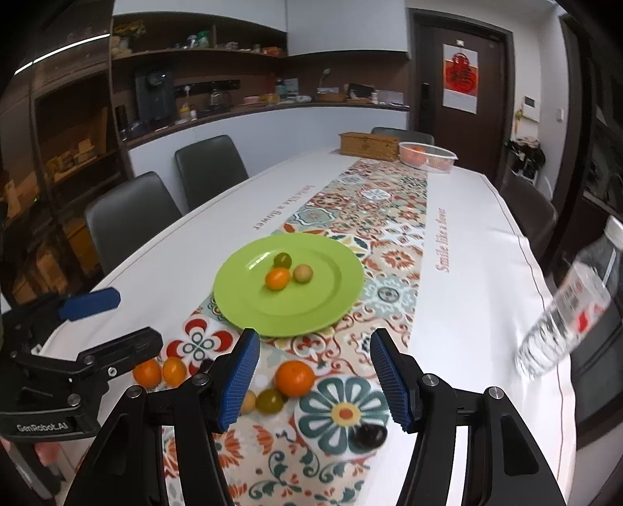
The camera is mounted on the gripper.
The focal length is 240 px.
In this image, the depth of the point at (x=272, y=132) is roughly 59 in.
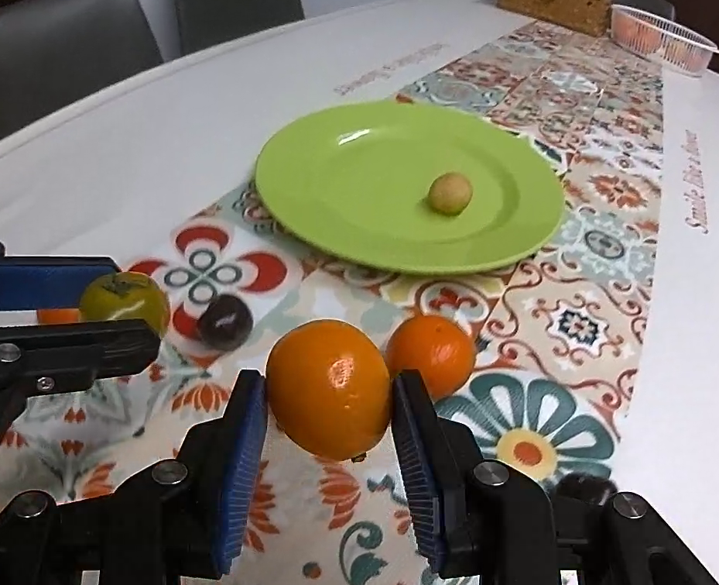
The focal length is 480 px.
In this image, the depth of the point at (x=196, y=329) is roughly 9 in.
